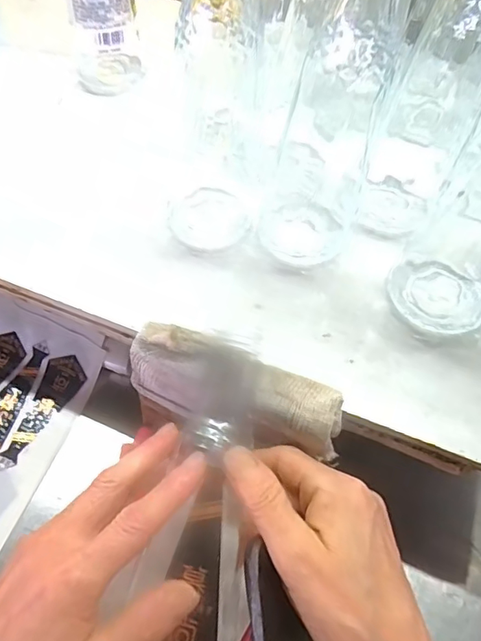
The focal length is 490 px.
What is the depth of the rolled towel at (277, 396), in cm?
28.6
